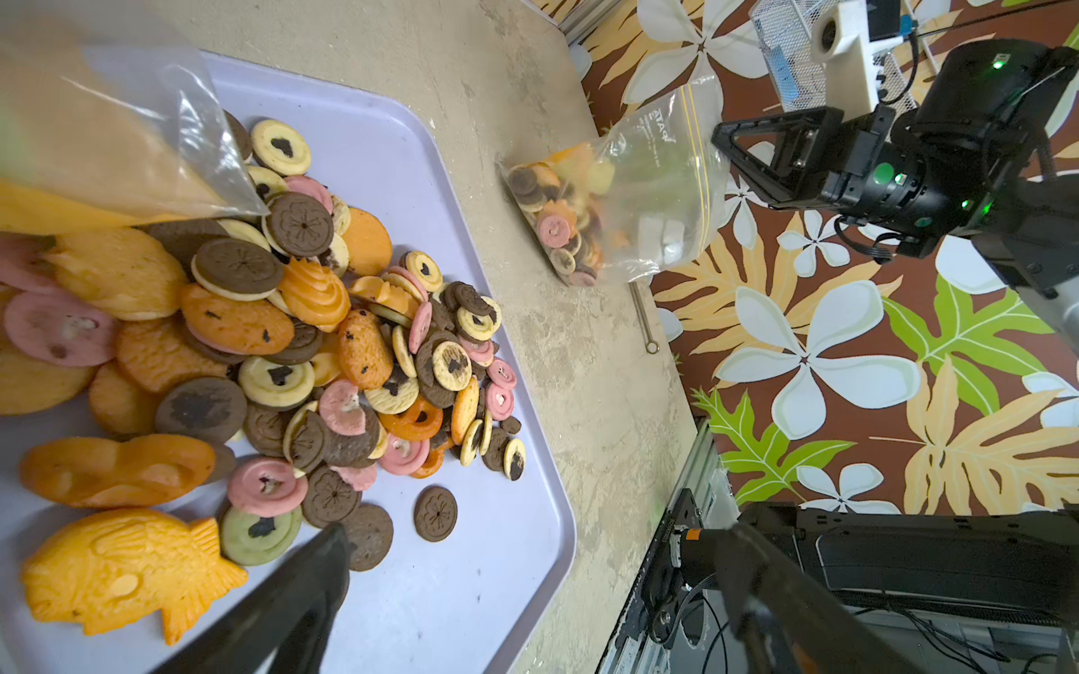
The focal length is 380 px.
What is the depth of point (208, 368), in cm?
16.2
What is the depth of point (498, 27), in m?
0.481
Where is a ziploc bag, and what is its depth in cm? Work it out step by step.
Pixel: (597, 181)
Edge pixels: (540, 240), (722, 156)
Size in the image = √((722 - 540)² + (240 - 156)²) = 200 px
Actual size ≈ 18.0 cm
Depth = focal length × actual size / size in the image = 380 × 18.0 / 200 = 34.2 cm
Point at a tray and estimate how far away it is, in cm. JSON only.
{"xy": [447, 607], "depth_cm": 23.6}
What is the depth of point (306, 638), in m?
0.081
